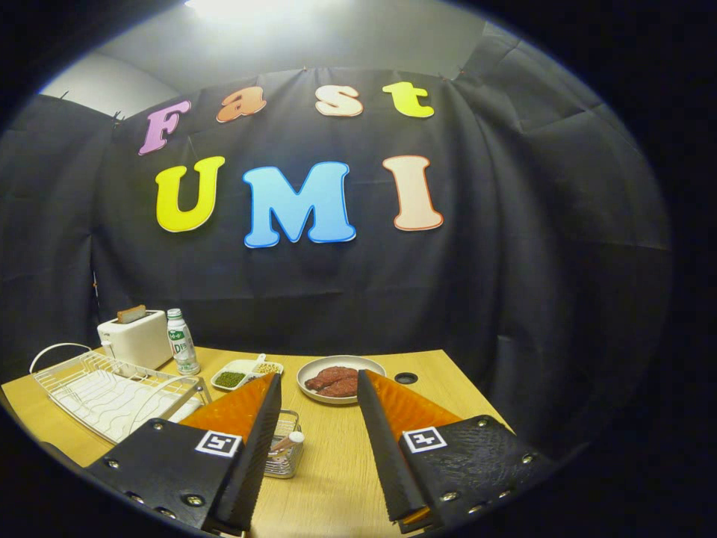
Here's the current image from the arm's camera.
Q1. What distance separates the white toaster at pixel column 137, row 338 from the camera? Answer in inches.
A1. about 14.7 inches

Q2. Depth to the surface at column 391, row 230, please. Answer in inches.
A2. about 29.4 inches

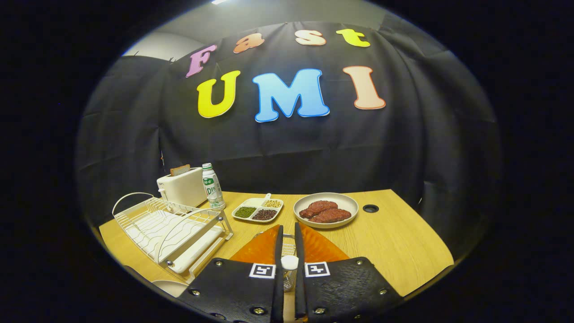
Q3. What distance separates the bowl at pixel column 326, row 210 from the camera? Answer in inches.
A3. about 16.2 inches

Q4. Depth to the surface at column 197, row 199, please. Answer in inches.
A4. about 19.4 inches

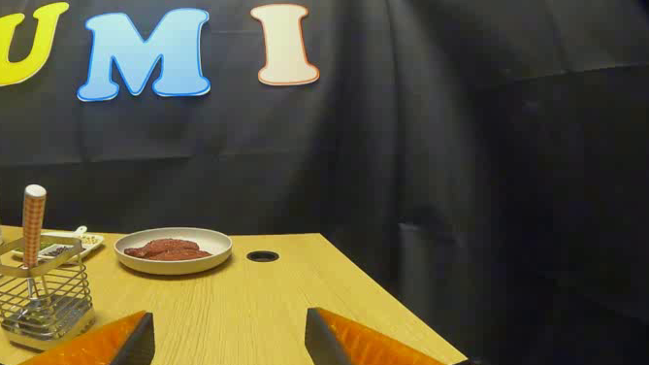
Q5. What distance separates the surface at column 160, row 2 from the camera? Answer in inches.
A5. about 25.7 inches

Q6. Depth to the shallow plate at pixel column 174, row 250, please. Answer in inches.
A6. about 17.6 inches

